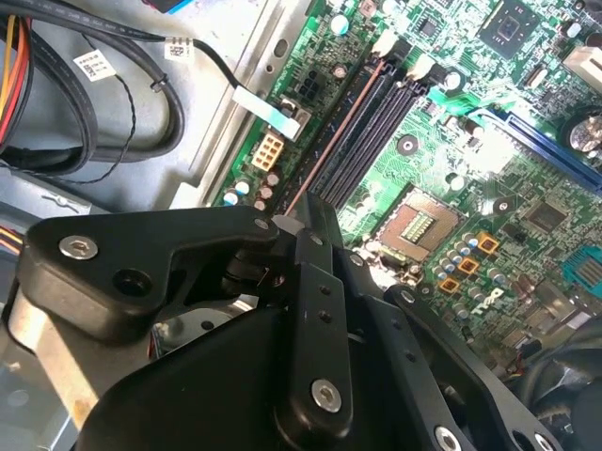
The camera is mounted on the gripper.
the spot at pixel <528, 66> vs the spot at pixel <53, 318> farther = The spot at pixel <528, 66>
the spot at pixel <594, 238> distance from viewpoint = 9 inches
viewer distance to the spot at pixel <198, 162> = 9 inches
